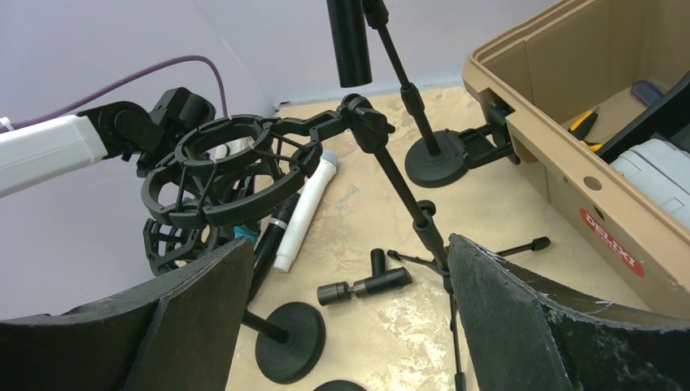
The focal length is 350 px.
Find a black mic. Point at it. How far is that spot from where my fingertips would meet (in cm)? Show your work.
Where the fingertips would meet: at (346, 263), depth ≈ 14.8 cm
Black mic: at (353, 76), depth ≈ 36.8 cm
Ahead = object depth - fingertip depth = 36.8 - 14.8 = 22.0 cm
Right of the fingertips ≈ 0.4 cm
Down from the fingertips ≈ -15.4 cm
Distance = √(ahead² + right² + down²) = √(22.0² + 0.4² + (-15.4)²) = 26.9 cm
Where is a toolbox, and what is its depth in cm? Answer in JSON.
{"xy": [559, 68], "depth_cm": 42.2}
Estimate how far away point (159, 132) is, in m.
0.44
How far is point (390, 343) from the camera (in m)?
0.43
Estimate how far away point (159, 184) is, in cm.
20.7
